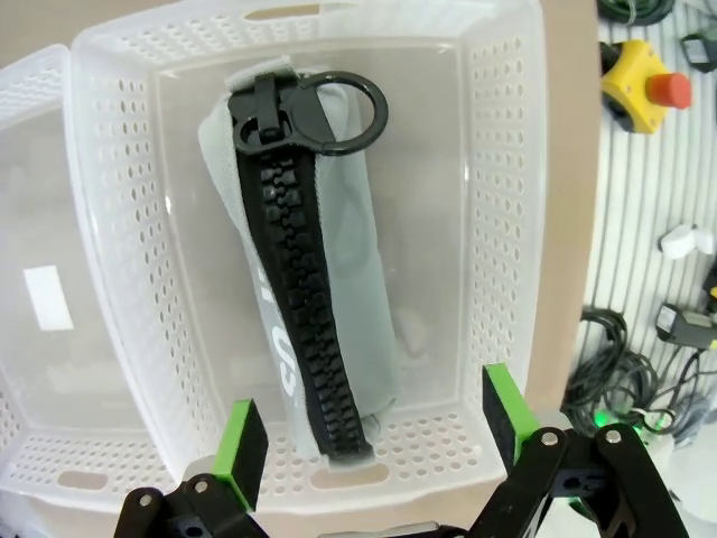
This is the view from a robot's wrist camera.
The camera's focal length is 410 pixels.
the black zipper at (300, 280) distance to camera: 15 centimeters
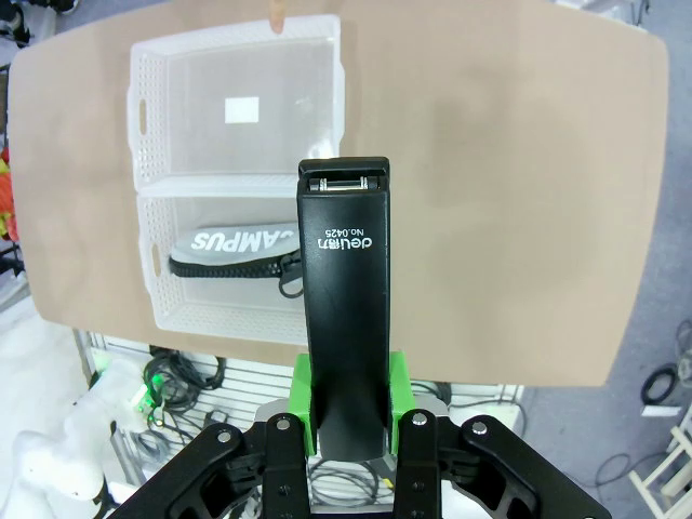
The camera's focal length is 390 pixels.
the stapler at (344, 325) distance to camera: 12 centimeters
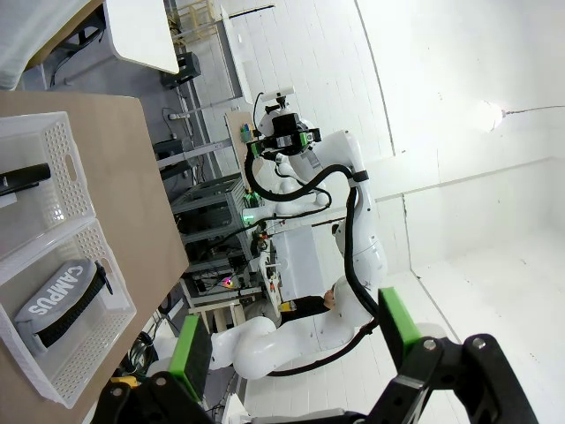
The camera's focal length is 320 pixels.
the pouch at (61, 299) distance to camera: 42 centimeters
